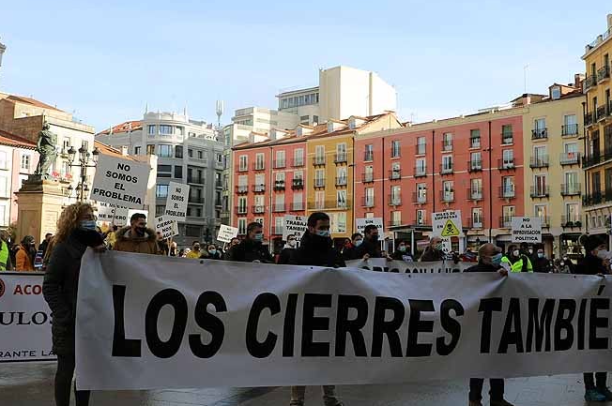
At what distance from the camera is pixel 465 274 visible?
732cm

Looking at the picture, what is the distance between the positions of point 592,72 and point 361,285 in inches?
2374

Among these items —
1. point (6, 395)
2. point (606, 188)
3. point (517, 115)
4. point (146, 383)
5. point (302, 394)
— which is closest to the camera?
point (146, 383)

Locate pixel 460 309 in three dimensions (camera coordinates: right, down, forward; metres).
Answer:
(1.36, 0.94, 7.23)

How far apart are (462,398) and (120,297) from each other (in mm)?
4196

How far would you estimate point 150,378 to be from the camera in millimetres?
6041

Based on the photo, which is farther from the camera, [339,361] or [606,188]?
[606,188]

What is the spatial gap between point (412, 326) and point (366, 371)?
1.87ft

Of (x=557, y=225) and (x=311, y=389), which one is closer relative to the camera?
(x=311, y=389)

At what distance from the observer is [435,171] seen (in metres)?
78.1

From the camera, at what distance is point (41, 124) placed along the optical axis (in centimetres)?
7748

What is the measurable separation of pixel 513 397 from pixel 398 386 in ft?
4.23

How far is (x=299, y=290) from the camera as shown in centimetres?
666

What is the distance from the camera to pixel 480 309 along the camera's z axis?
7.34 meters

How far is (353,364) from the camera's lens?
6.74m

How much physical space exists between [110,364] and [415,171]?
7482 cm

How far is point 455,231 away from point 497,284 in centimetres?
1997

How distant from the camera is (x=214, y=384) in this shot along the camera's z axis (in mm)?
6232

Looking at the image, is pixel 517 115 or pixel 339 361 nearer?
pixel 339 361

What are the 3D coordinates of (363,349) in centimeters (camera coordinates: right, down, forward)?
(48, 120, 678)

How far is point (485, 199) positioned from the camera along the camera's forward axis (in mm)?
74262

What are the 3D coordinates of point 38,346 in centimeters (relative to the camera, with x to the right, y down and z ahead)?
(-319, 171, 992)

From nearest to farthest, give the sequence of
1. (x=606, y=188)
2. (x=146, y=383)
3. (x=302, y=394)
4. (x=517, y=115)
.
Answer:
(x=146, y=383)
(x=302, y=394)
(x=606, y=188)
(x=517, y=115)
